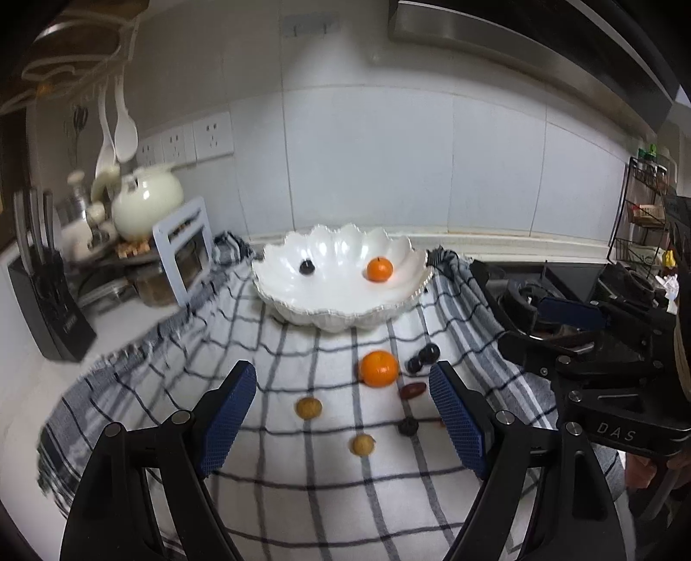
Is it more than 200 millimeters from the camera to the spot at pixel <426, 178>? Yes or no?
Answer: yes
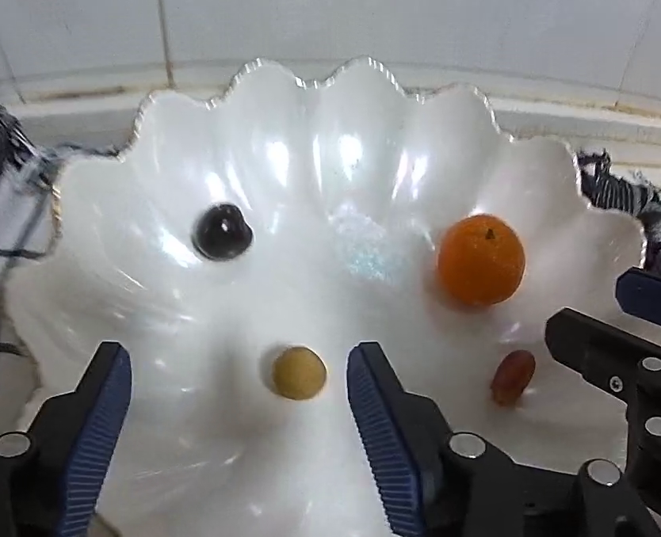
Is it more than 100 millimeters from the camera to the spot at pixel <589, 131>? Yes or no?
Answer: yes
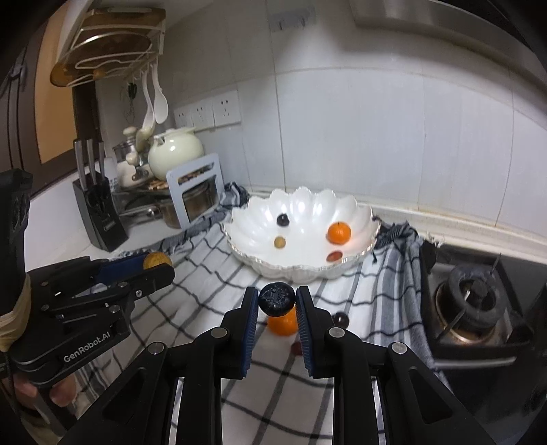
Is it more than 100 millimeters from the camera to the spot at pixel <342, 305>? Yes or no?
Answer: yes
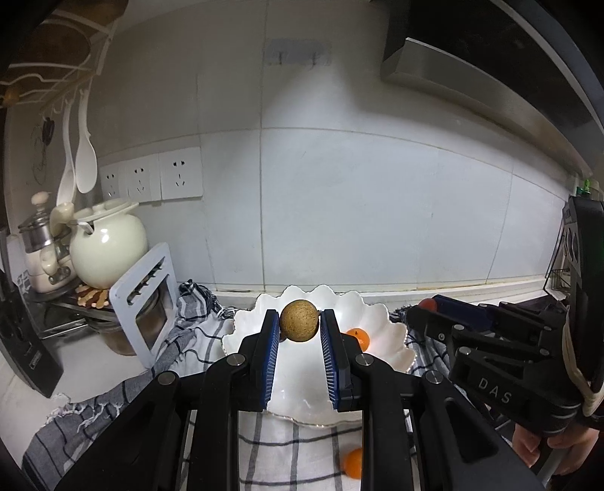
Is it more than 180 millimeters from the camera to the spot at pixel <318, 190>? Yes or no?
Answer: yes
